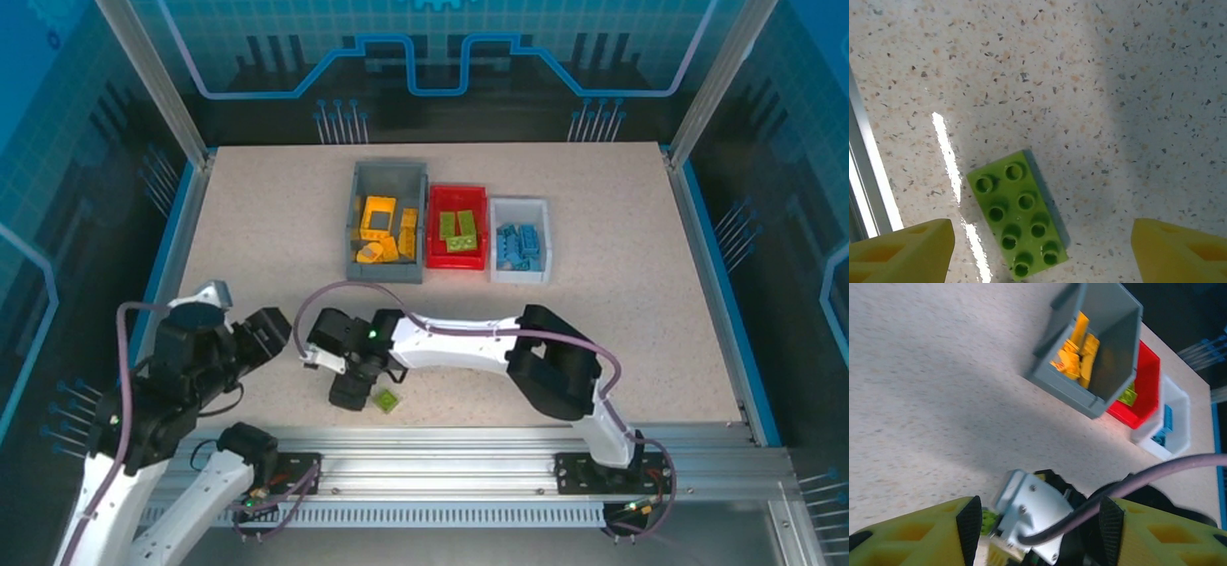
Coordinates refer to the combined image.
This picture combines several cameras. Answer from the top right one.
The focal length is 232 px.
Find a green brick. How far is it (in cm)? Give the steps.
Position in the image: (1017, 221)
Edge pixels: (994, 161), (1042, 270)
Size in the image = √((1042 - 994)² + (270 - 161)²) = 119 px
Real size ≈ 6.3 cm
Depth = focal length · real size / size in the image = 232 · 6.3 / 119 = 12.3 cm
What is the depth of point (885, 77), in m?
0.121
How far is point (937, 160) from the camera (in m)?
0.125
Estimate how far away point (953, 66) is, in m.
0.122
